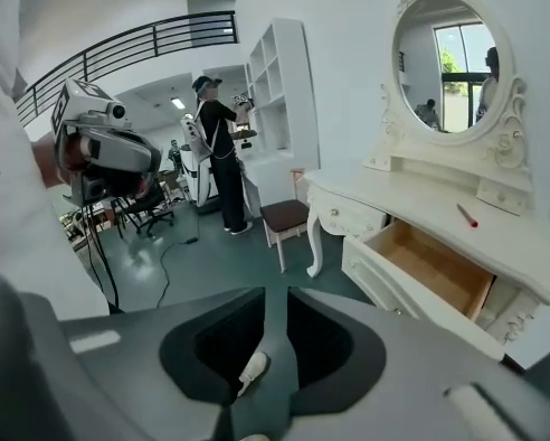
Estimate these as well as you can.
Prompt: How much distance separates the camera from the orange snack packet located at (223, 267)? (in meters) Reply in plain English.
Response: There isn't an orange snack packet in this view.

